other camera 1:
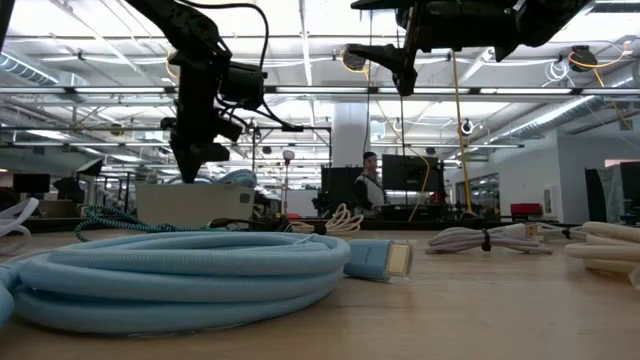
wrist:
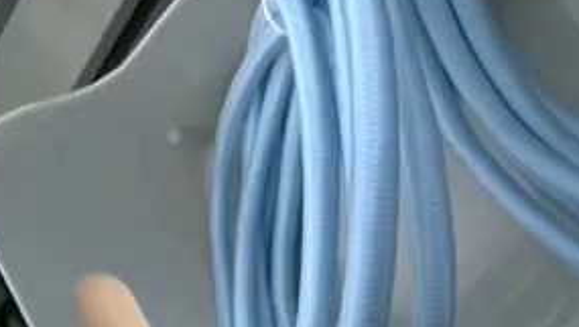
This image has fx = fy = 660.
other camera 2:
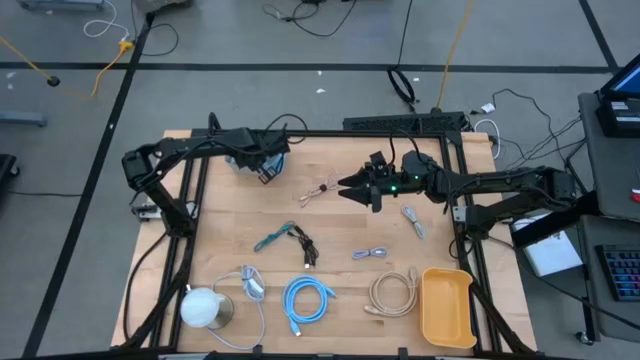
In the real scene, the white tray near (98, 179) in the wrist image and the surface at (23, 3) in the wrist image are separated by one hundred sixty-five centimetres, point to point.
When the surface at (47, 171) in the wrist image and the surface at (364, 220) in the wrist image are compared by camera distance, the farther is the surface at (47, 171) in the wrist image.
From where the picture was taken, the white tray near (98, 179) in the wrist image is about twenty centimetres away.
